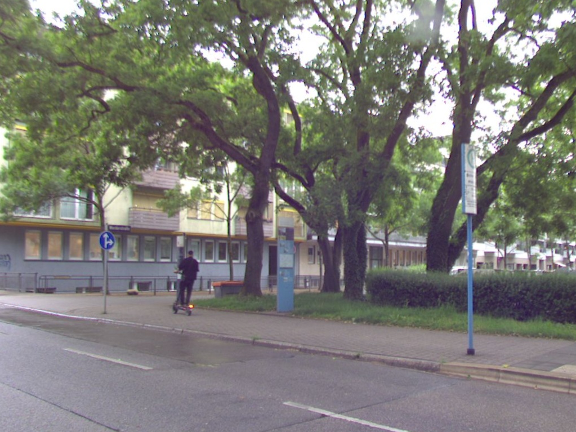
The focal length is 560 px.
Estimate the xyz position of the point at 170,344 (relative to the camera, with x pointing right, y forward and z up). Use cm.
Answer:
(-233, 1148, -252)

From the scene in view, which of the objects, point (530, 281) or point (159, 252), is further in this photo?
point (159, 252)

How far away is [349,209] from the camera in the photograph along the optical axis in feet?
68.0

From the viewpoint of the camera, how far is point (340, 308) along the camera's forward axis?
15.6 metres

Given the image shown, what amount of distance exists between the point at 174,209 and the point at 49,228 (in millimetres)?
7848

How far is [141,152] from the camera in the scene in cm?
2488

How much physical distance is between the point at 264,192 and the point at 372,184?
4.12 metres

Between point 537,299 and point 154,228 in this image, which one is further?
point 154,228

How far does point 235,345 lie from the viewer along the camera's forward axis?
11733 mm

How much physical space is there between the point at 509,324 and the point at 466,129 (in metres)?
9.46

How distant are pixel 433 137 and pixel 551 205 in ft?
17.5

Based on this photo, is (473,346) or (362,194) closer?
(473,346)

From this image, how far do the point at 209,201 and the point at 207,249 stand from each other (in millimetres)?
12831

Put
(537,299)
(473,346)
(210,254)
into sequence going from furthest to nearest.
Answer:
(210,254) → (537,299) → (473,346)

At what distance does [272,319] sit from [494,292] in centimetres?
618

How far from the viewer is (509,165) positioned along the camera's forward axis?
68.8 ft

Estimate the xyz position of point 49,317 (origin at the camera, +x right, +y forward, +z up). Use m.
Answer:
(-7.49, 18.50, -3.17)

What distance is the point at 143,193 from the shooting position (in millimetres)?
39760

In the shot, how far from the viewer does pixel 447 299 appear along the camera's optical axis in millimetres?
15259

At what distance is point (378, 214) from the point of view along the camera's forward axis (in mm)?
26672

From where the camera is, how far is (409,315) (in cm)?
1379

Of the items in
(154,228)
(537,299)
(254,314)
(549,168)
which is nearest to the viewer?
(537,299)

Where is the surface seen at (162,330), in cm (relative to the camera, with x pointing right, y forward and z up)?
(-309, 1424, -278)
